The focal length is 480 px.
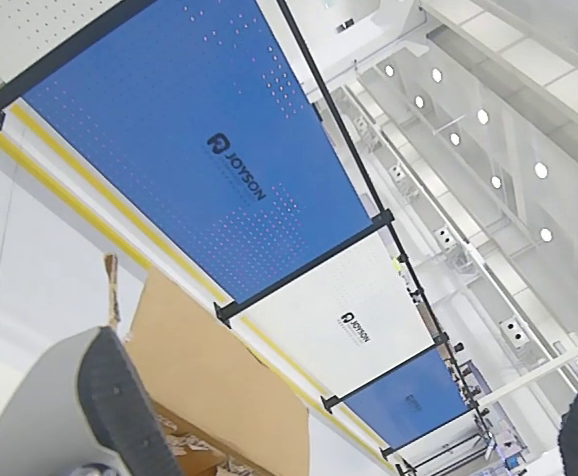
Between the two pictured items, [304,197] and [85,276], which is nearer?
[85,276]

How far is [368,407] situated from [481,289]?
5522mm

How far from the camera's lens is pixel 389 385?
3828mm

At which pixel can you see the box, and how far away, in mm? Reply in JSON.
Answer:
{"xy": [228, 376], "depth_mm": 491}

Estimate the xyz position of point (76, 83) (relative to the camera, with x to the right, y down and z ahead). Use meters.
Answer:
(-0.784, -0.561, 2.028)

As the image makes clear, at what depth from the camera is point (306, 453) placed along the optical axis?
56.6 centimetres

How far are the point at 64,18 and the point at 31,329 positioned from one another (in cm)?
110.7

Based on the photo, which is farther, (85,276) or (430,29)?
(430,29)

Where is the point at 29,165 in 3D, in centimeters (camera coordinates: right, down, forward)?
(-97.7, -26.2, 202.1)

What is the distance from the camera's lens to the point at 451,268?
8773 millimetres

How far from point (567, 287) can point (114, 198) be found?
27.562 ft

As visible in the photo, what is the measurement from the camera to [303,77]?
126.98 inches

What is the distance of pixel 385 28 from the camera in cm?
1083.1

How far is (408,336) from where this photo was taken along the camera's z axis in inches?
136.84

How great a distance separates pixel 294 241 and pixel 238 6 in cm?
113.6

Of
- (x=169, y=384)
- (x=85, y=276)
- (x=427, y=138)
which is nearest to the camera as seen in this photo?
(x=169, y=384)

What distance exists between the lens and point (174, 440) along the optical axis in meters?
0.415

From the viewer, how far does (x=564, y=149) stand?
840.9 cm
